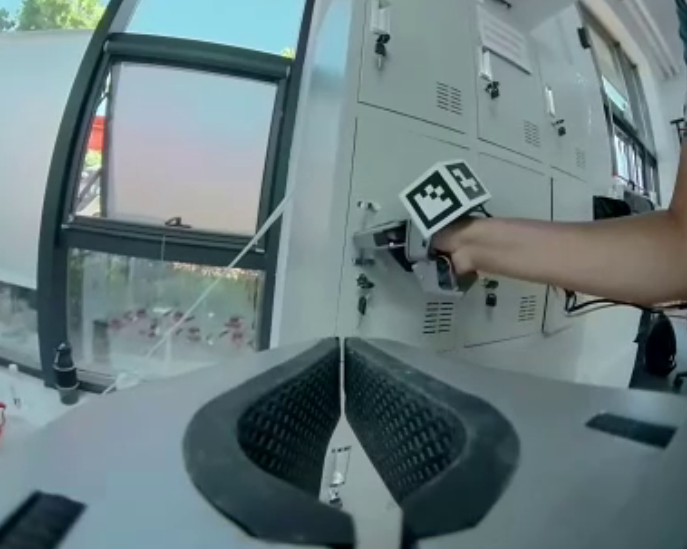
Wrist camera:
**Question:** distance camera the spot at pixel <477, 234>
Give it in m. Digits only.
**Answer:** 0.296

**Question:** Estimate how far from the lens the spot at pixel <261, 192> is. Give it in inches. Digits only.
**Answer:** 44.2

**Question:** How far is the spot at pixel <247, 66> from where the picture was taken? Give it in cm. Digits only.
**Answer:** 93.2

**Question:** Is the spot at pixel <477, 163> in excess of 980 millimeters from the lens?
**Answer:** No

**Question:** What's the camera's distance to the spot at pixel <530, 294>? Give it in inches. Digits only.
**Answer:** 25.1

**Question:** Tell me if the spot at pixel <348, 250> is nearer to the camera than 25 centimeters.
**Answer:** No

